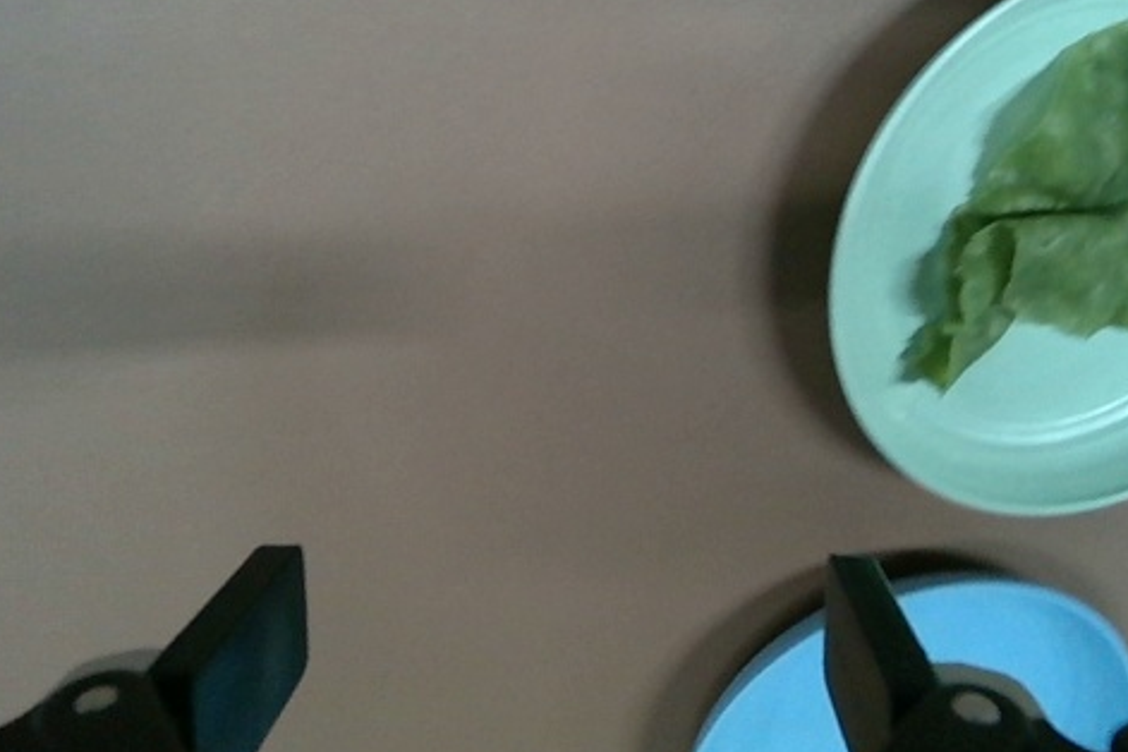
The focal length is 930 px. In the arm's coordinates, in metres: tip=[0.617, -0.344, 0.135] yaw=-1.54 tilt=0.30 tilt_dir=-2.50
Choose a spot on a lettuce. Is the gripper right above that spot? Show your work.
Lettuce: at (1110, 197)
Where the gripper would land: (514, 304)
Error right in the picture ≈ 0.197 m
Error up in the picture ≈ 0.027 m
Picture right, in the arm's axes = (cos(yaw), sin(yaw)) = (cos(-1.54), sin(-1.54)) = (0.031, -1.000)
Picture up, in the arm's axes = (-sin(yaw), cos(yaw)) = (1.000, 0.031)
Move = error right × picture right + error up × picture up = 0.197 × (0.031, -1.000) + 0.027 × (1.000, 0.031) = (0.033, -0.196) m
New position = tip + move = (0.617, -0.344) + (0.033, -0.196) = (0.650, -0.540) m
Length of the move = √(0.033² + (-0.196)²) = 0.199 m
Lined up (within 0.02 m)? 0.199 ≥ 0.02, so no
